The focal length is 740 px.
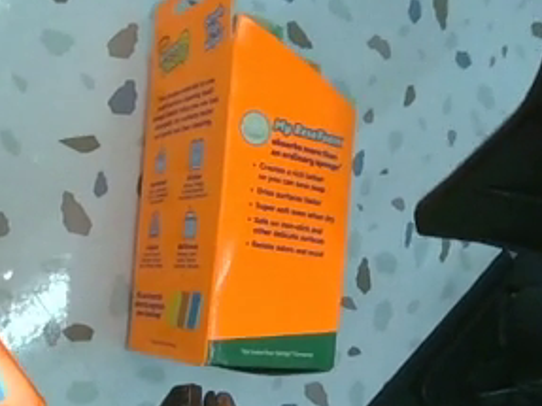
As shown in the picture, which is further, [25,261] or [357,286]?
[357,286]

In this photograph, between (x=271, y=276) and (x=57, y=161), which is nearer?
(x=271, y=276)

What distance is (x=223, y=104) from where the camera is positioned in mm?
293

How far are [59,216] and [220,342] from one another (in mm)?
96

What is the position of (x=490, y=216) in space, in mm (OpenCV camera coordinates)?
(86, 6, 295)

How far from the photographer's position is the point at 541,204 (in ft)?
0.92

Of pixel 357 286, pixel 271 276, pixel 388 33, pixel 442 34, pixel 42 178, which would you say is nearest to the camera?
pixel 271 276

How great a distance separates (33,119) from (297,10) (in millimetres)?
165

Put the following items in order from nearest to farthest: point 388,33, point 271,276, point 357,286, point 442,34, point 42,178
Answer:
point 271,276
point 42,178
point 357,286
point 388,33
point 442,34

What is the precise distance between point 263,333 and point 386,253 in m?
0.17

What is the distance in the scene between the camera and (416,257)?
458mm

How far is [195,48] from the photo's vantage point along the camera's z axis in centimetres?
31.7

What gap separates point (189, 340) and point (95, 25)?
0.496 feet

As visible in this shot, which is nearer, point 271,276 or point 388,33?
point 271,276

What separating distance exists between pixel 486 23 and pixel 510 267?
0.17m

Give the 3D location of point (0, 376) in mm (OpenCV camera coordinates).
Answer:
(-89, 57, 233)

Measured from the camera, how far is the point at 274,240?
298 millimetres

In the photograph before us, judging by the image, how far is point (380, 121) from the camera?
44.7 cm

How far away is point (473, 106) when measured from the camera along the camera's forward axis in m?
0.50

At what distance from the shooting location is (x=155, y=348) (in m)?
0.31

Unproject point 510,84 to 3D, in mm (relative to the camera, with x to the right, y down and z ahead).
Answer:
(166, -81, 528)

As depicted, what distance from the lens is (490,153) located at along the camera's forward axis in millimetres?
285

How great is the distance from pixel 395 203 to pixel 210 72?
7.22 inches
